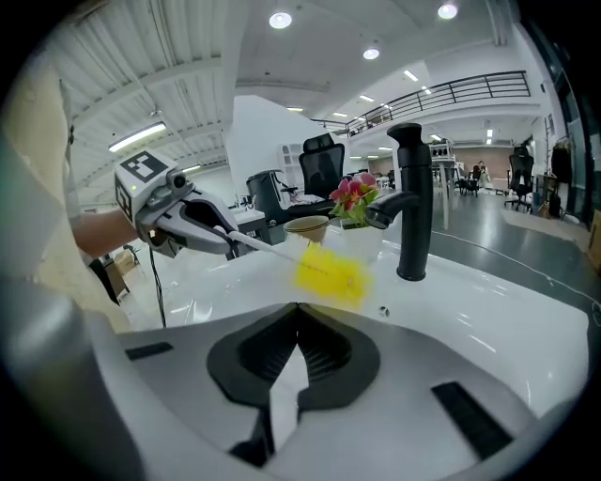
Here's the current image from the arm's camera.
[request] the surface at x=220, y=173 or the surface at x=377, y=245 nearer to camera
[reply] surface at x=377, y=245
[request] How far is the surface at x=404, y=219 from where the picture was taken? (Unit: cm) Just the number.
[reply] 16.3
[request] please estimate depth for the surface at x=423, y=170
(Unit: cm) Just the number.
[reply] 12.0
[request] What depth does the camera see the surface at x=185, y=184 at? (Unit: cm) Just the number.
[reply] 16.5
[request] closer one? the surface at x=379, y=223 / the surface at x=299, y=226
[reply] surface at x=379, y=223
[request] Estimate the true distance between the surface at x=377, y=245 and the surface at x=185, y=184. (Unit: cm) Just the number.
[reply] 31.4
